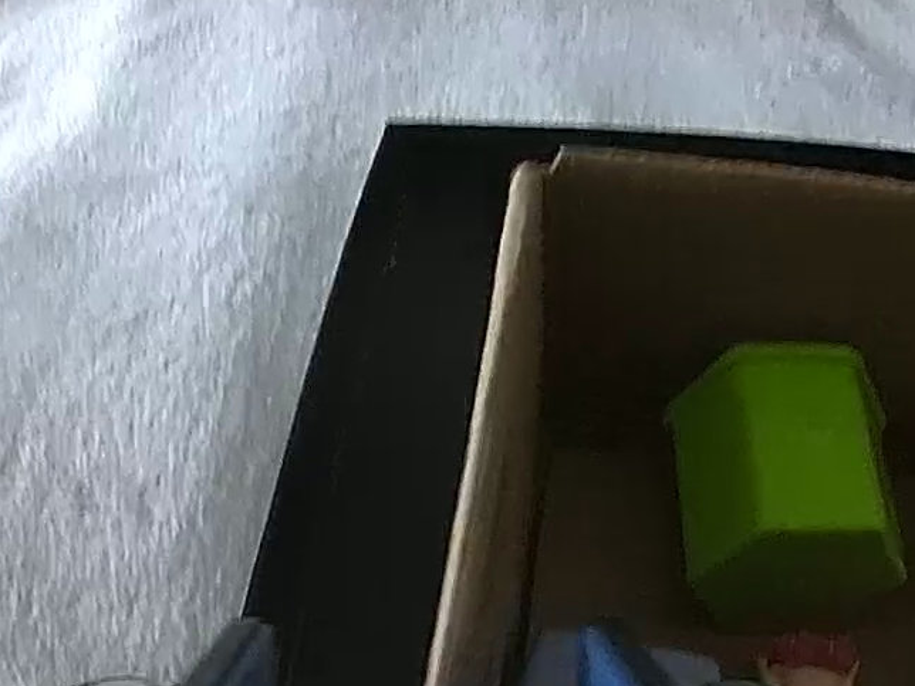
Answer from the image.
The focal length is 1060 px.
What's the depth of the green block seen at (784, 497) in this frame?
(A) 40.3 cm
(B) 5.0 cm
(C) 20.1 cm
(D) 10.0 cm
(C) 20.1 cm
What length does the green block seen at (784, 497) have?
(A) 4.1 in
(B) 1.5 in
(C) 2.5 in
(C) 2.5 in
